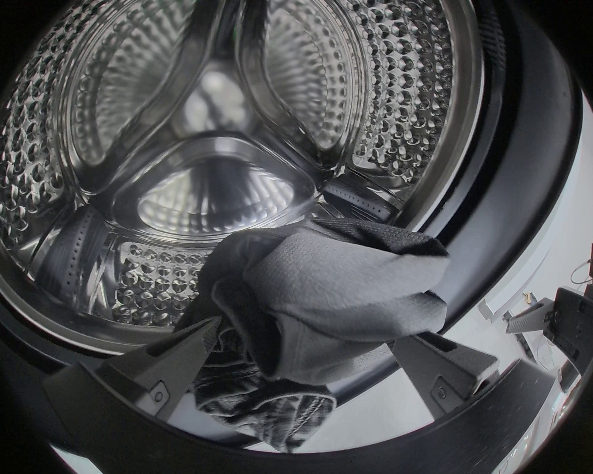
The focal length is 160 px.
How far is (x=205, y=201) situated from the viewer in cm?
24.1

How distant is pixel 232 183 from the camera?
24.5 cm

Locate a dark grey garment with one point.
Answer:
(333,296)

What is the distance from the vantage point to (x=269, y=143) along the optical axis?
0.222 m

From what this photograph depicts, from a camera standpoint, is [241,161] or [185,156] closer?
[185,156]

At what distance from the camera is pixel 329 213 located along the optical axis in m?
0.316

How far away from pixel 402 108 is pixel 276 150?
0.211 m

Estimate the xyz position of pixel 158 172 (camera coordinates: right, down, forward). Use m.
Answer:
(-0.197, -0.092, 0.178)

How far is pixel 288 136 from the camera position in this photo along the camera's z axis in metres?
0.228

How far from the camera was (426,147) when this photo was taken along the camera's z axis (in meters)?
0.171

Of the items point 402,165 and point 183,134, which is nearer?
point 183,134

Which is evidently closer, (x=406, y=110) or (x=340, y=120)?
(x=406, y=110)

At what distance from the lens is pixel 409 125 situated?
7.05 inches

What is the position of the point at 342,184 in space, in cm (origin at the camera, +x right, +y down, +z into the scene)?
(8.2, -9.3, 27.4)

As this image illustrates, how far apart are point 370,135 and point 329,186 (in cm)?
12.2

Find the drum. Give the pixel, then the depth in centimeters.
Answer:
[209,123], 16.6 centimeters

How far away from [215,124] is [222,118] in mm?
13

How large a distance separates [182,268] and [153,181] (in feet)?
0.476

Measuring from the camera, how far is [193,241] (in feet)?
0.813
